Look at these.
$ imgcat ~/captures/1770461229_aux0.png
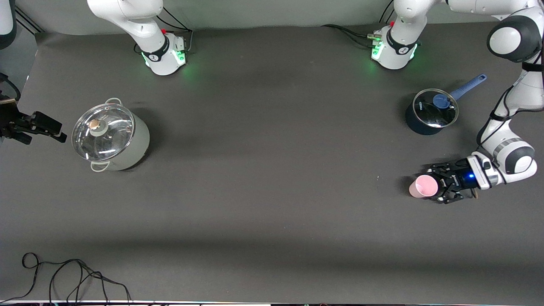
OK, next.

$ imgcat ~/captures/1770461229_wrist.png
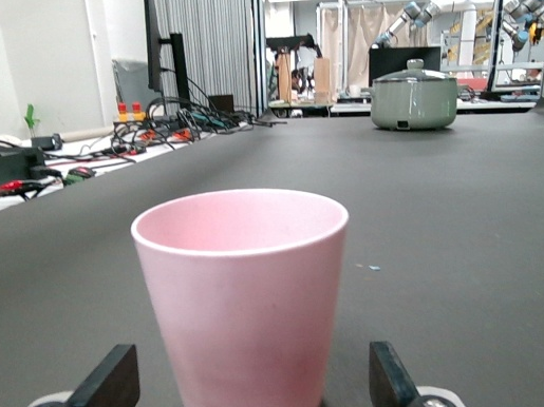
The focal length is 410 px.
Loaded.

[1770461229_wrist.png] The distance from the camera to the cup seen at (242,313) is 121 mm.
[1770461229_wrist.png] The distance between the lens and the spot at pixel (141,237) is 131 mm.
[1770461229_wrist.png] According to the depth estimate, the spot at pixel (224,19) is 2894 mm from the camera.
